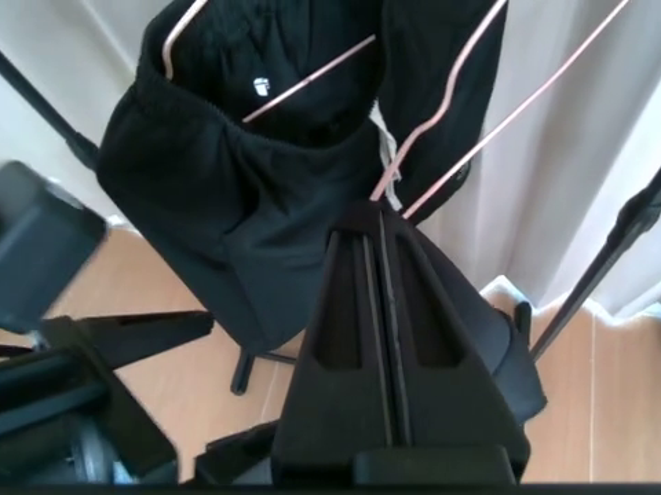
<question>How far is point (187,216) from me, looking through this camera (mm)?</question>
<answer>412 millimeters</answer>
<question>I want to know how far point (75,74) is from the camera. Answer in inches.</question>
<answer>33.8 inches</answer>
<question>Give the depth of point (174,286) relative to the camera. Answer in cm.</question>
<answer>154.4 centimeters</answer>
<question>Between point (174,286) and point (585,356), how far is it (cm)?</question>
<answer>127.9 centimeters</answer>
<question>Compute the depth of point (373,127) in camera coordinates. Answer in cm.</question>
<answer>44.7 centimeters</answer>
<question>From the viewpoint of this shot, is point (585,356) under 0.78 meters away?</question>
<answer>no</answer>
